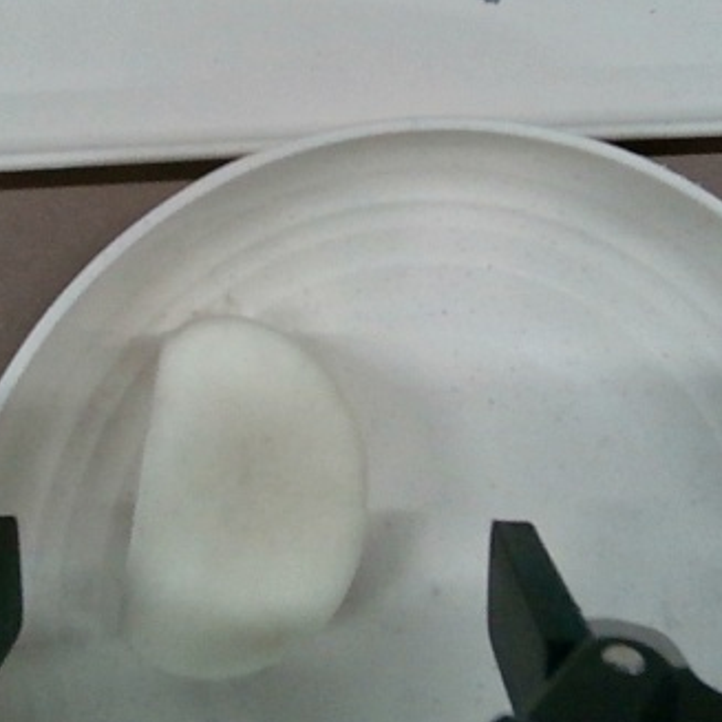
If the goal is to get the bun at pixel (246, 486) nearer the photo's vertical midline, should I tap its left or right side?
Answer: left
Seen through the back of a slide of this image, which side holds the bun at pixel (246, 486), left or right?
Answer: right
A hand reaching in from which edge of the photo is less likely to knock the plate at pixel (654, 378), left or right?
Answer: left
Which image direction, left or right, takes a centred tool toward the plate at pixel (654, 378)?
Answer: right
